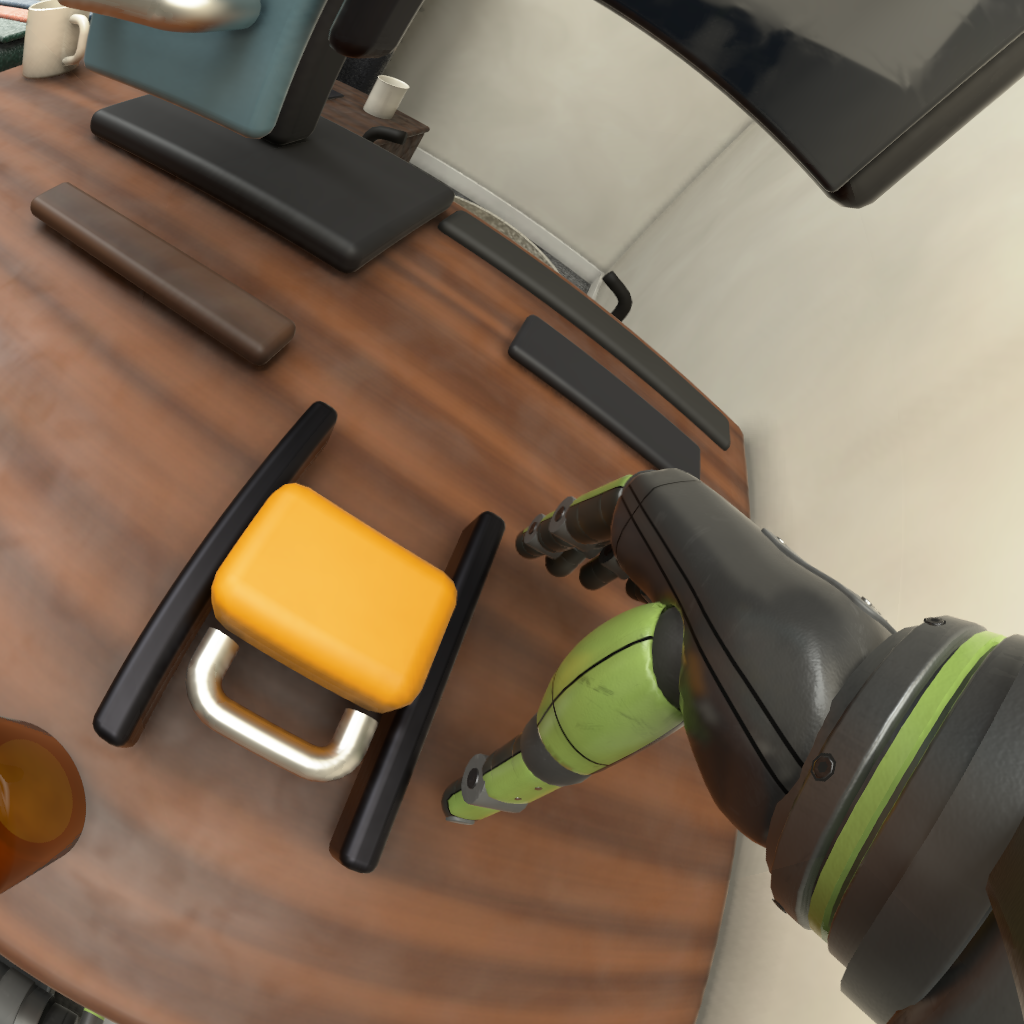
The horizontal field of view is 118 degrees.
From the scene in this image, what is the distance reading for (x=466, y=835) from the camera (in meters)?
0.180

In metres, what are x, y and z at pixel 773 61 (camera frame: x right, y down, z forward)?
(0.142, -0.244, 0.163)

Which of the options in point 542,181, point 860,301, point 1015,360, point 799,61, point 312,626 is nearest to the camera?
point 312,626

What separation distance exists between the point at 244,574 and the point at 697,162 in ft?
7.358

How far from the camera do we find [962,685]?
0.143 ft

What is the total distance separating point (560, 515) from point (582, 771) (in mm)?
96

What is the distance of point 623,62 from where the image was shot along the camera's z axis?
1.362 metres

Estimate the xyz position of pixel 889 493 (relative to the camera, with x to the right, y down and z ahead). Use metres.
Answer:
(0.293, -0.014, 0.309)

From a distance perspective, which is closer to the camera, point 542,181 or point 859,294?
point 859,294

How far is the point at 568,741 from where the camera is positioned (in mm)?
104

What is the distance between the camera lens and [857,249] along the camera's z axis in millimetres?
481

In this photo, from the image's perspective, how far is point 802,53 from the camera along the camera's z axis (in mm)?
152

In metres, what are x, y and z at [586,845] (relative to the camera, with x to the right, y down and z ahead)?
(0.037, 0.164, 0.205)

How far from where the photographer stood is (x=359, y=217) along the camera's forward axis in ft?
0.948

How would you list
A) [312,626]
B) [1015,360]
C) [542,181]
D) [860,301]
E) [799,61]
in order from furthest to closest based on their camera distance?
1. [542,181]
2. [860,301]
3. [1015,360]
4. [799,61]
5. [312,626]

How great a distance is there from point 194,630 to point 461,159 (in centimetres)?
237.7

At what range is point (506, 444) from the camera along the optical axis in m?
0.299

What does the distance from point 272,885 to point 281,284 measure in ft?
1.014

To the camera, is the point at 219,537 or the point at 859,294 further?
the point at 859,294

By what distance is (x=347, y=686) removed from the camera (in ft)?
0.451

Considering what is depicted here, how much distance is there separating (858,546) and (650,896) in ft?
0.933

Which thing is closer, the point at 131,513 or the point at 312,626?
the point at 312,626

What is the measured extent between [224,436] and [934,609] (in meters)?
0.414
